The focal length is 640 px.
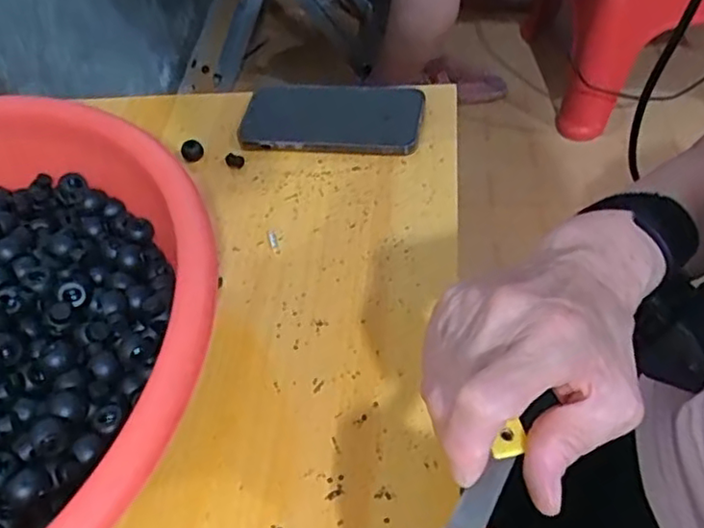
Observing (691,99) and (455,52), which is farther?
(455,52)

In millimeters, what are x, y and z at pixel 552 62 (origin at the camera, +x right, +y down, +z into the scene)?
(368, -370, 1184)

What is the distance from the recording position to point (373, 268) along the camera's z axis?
424 mm

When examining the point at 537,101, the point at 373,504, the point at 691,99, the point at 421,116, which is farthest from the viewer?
the point at 537,101

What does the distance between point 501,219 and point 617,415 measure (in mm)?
833

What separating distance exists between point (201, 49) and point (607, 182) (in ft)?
2.711

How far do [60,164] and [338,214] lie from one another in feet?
0.608

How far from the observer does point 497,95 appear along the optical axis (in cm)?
120.0

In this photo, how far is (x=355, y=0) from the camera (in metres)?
1.290

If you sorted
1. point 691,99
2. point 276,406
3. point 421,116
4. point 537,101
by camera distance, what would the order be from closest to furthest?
point 276,406 < point 421,116 < point 691,99 < point 537,101

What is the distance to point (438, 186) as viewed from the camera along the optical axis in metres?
0.463

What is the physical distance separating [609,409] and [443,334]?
6.9cm

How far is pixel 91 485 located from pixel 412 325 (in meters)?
0.210

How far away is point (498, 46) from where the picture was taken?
1264mm

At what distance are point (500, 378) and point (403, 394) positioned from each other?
0.151 meters

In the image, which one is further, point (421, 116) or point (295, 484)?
point (421, 116)

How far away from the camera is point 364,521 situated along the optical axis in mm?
323

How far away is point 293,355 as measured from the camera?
39.0cm

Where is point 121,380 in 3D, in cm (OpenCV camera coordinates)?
(-11.4, 5.7, 31.2)

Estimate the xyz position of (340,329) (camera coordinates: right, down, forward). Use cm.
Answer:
(-0.7, 4.1, 39.7)

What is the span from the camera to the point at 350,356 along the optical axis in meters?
0.384

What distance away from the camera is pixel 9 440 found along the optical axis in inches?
11.10

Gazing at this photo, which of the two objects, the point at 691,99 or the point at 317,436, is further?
the point at 691,99
